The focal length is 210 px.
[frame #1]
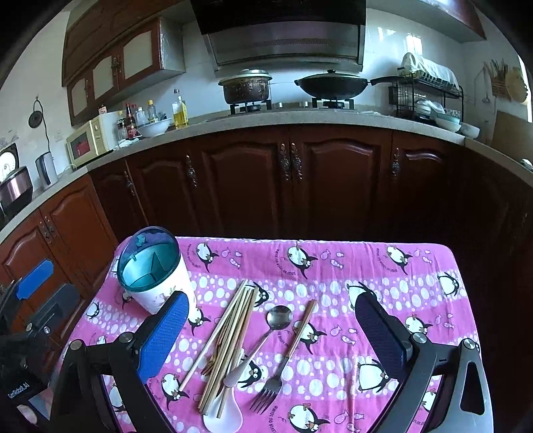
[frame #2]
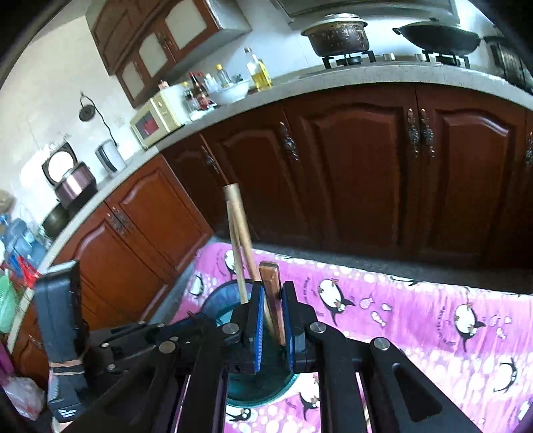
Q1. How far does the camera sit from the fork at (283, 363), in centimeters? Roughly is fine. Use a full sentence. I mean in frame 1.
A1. The picture puts the fork at (283, 363) at a depth of 25 cm.

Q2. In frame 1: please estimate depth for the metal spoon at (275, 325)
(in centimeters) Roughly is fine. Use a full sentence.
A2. The camera is separated from the metal spoon at (275, 325) by 30 cm.

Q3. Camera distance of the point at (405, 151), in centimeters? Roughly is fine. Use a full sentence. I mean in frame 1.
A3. From where the picture was taken, the point at (405, 151) is about 61 cm away.

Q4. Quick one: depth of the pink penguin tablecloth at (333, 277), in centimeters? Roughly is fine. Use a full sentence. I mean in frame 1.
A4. The range from the camera to the pink penguin tablecloth at (333, 277) is 35 cm.

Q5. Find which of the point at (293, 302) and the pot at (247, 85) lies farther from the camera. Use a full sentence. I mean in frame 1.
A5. Between the point at (293, 302) and the pot at (247, 85), the object deeper in the scene is the pot at (247, 85).

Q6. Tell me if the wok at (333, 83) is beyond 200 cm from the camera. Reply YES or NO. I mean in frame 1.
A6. NO

